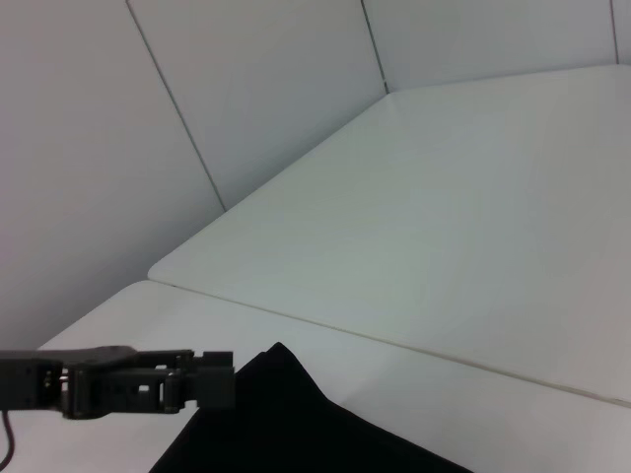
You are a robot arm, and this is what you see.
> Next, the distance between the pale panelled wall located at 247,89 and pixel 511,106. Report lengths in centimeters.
37.9
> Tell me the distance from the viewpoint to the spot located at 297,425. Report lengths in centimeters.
42.2
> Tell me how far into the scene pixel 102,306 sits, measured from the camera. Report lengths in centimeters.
73.0
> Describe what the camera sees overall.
Smooth white surfaces fill most of the view, with a pale panelled wall behind them. A dark mechanical part reaches in from the left, and a plain black shape that may be cloth is at the bottom. The white surfaces look empty otherwise.
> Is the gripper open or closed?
It isn't clear from this view whether the gripper is open or closed.
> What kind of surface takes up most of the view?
Plain white tabletops
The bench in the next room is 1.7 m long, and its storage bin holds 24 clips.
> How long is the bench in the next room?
The bench in the next room is 1.7 m long.
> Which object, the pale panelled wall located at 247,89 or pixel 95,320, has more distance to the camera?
pale panelled wall located at 247,89
